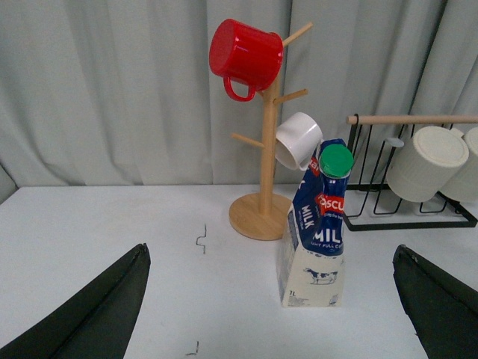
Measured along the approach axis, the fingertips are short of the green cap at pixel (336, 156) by 17.3 centimeters.
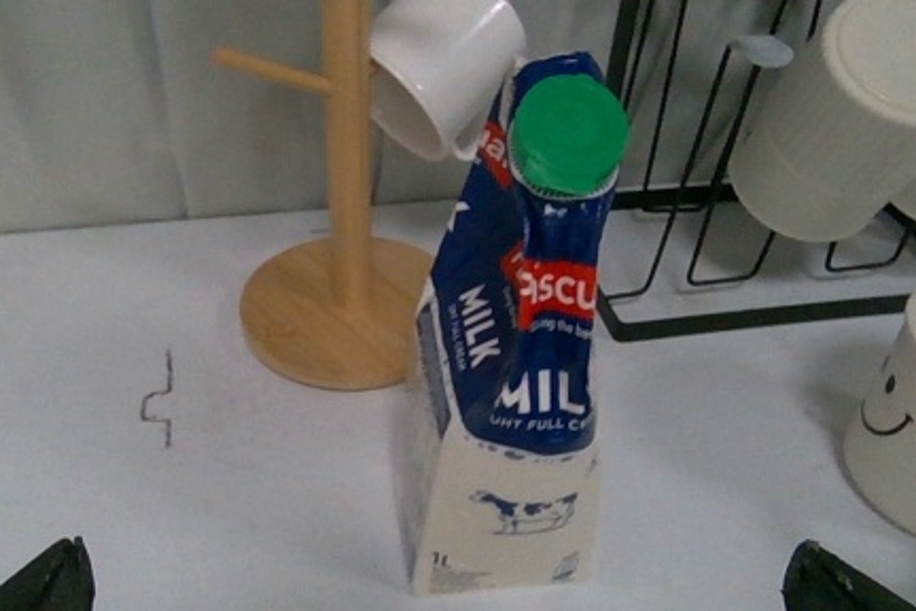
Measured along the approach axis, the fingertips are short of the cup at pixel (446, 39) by 32.6 centimeters.
